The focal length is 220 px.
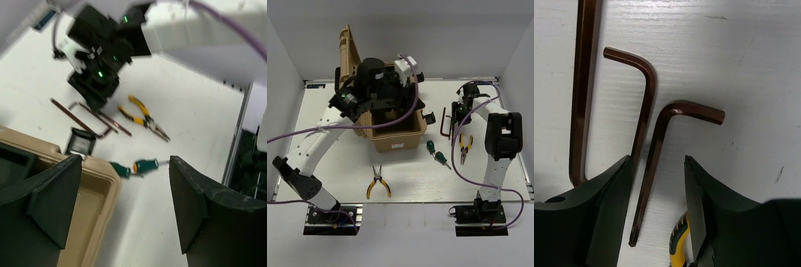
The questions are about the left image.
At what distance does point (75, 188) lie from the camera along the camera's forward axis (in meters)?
0.138

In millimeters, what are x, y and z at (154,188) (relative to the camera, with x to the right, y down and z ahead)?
(51, 134, 534)

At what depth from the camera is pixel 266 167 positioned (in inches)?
19.52

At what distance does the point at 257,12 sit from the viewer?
251 millimetres

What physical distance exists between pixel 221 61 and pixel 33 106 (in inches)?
23.04

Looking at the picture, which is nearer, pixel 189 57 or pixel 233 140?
pixel 233 140

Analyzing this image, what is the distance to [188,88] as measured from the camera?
0.672 metres

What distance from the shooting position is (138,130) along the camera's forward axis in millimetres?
590

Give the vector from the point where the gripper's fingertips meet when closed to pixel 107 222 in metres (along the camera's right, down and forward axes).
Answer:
(-0.033, 0.117, 0.182)

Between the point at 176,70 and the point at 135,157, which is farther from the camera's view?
the point at 176,70

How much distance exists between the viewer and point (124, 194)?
51.8 centimetres

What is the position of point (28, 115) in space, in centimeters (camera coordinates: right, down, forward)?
(-27.1, -4.7, 56.1)

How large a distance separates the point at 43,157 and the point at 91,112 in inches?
9.95

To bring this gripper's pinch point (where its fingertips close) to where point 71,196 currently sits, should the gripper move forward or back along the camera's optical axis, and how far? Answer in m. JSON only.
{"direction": "back", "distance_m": 0.022}

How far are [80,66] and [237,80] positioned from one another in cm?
53.4

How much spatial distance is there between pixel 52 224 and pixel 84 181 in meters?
0.338

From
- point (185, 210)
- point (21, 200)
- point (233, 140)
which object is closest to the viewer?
point (21, 200)

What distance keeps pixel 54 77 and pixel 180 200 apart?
59.3 cm

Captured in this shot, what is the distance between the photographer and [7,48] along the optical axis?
0.636 metres

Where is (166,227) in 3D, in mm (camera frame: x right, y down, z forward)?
(77, 217, 503)

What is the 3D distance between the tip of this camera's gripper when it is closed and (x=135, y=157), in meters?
0.412

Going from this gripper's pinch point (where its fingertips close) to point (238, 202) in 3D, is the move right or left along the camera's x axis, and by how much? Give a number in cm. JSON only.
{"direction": "right", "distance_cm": 4.0}

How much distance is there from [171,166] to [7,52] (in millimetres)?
675

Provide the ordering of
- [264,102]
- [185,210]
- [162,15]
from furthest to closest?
[264,102] > [162,15] > [185,210]

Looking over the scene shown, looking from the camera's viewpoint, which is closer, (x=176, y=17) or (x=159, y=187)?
(x=176, y=17)

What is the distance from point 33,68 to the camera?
620 mm

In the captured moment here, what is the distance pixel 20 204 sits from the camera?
0.071 m
